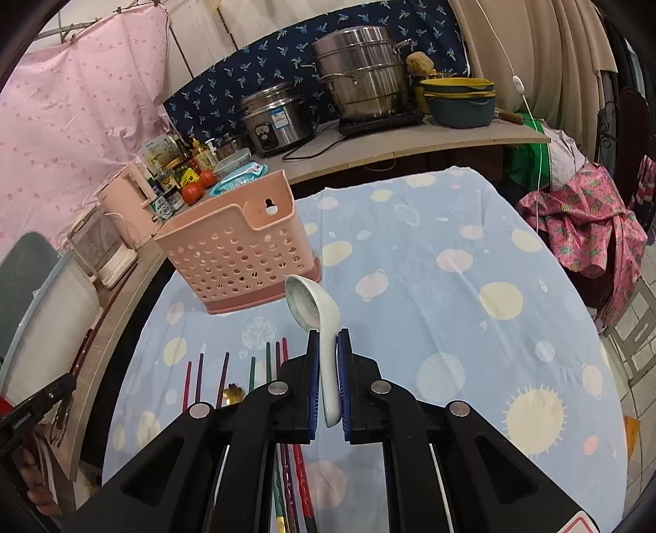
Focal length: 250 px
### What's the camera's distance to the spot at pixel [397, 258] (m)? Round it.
Around 0.33 m.

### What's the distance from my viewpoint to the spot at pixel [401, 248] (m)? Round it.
Around 0.34 m.

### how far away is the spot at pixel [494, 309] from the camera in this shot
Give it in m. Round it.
Around 0.23 m.

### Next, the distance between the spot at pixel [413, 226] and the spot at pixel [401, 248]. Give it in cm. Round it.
Around 5 cm.

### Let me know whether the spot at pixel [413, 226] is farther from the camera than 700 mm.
No.

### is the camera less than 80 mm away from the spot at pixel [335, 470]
No.

